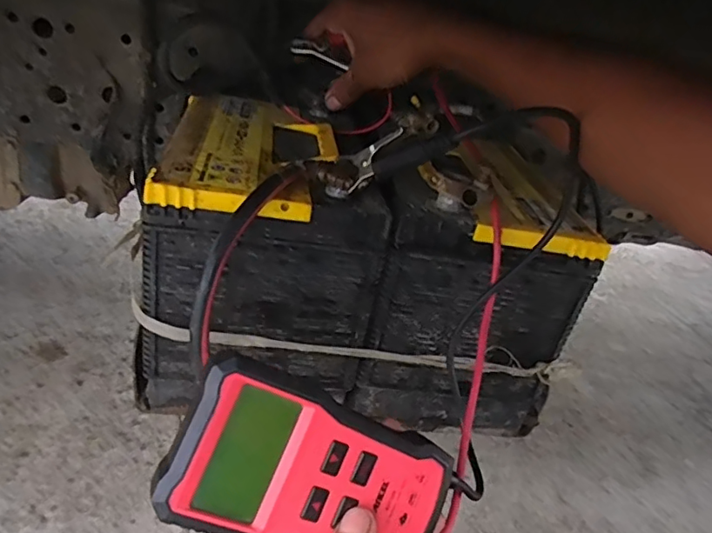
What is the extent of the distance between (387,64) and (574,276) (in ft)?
0.78

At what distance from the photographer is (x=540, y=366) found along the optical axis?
46.7 centimetres

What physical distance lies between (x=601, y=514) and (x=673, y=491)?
229 mm

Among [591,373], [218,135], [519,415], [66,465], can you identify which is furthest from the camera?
[591,373]

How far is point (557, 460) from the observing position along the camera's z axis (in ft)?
3.67

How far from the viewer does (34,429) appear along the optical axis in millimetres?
911

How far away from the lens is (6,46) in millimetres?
640

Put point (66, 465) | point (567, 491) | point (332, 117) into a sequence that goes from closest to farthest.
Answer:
point (332, 117)
point (66, 465)
point (567, 491)

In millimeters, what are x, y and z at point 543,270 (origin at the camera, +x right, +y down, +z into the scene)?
(149, 4, 431)

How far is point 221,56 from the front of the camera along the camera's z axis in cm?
65.4

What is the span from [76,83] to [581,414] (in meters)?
1.20

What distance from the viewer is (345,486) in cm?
27.8

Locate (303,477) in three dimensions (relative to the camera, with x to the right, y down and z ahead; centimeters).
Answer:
(-2.6, 10.6, 27.1)

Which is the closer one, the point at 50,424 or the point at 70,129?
the point at 70,129

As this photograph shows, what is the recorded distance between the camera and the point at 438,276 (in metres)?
0.43

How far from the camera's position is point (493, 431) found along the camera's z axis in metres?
0.53

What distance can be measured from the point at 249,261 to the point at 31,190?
29.95 inches

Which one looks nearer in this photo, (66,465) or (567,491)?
(66,465)

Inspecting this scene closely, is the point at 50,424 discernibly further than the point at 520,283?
Yes

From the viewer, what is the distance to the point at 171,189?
14.32 inches

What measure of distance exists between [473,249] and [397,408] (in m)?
0.17

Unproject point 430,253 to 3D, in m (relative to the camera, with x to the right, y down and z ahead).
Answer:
(0.056, -0.010, 0.413)

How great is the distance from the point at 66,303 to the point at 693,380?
168.7 cm
